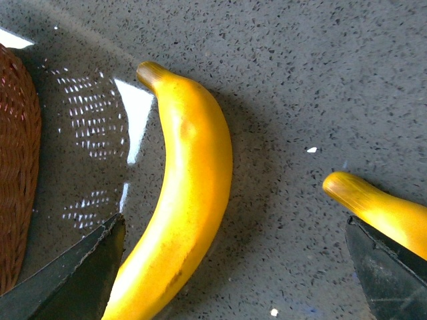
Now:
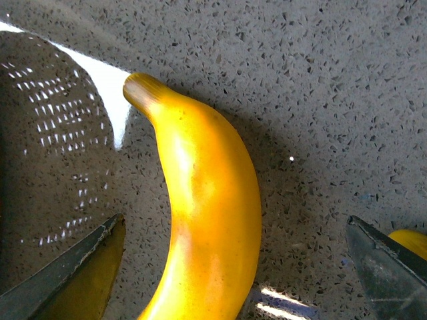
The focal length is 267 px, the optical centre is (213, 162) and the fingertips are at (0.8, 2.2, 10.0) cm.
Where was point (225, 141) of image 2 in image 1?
[204, 101]
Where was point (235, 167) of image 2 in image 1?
[211, 120]
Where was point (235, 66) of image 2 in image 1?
[218, 57]
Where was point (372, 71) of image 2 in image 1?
[315, 57]
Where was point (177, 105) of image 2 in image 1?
[173, 80]
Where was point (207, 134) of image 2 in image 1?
[192, 96]
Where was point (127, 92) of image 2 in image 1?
[139, 73]
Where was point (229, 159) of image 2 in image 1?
[206, 112]
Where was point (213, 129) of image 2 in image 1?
[196, 93]
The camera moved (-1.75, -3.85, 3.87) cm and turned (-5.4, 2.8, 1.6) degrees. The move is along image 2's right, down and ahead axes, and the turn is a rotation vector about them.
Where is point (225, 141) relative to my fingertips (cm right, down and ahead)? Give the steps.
Same point in image 1: (204, 101)
Lens distortion: small
Corrected for the turn = (204, 101) rotated by (5.4, -2.8, -1.6) degrees = (188, 74)
Disparity in y = 74 - 141 = -67 px
Pixels from centre = 74 - 162 = -88 px
Depth = (focal length * move down - pixels from centre * move ahead) / disparity = (267 * (-3.85) - (-88) * 3.87) / (-67) = (-1027.95 - (-340.56)) / (-67) = -687.39 / (-67) = 10.3 cm
Right of the camera = (x - centre x) * depth / focal length = (225 - 213) * 10.3 / 267 = 0.5 cm
Down from the camera = (y - centre y) * depth / focal length = (141 - 162) * 10.3 / 267 = -0.8 cm
Offset = (right, down, depth) - fingertips = (0.5, -0.8, 10.3) - (0.8, 2.2, 10.0) = (-0.3, -3.0, 0.3) cm
Between the fingers? no
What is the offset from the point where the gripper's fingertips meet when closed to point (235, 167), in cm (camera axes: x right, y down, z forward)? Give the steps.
Same point in image 1: (211, 120)
Lens distortion: small
Corrected for the turn = (211, 120) rotated by (5.4, -2.8, -1.6) degrees = (196, 94)
Disparity in y = 94 - 167 = -73 px
Pixels from centre = 94 - 162 = -68 px
Depth = (focal length * move down - pixels from centre * move ahead) / disparity = (267 * (-3.85) - (-68) * 3.87) / (-73) = (-1027.95 - (-263.16)) / (-73) = -764.79 / (-73) = 10.5 cm
Right of the camera = (x - centre x) * depth / focal length = (235 - 213) * 10.5 / 267 = 0.9 cm
Down from the camera = (y - centre y) * depth / focal length = (167 - 162) * 10.5 / 267 = 0.2 cm
Offset = (right, down, depth) - fingertips = (0.9, 0.2, 10.5) - (0.8, 2.2, 10.0) = (0.1, -2.0, 0.5) cm
Between the fingers? maybe
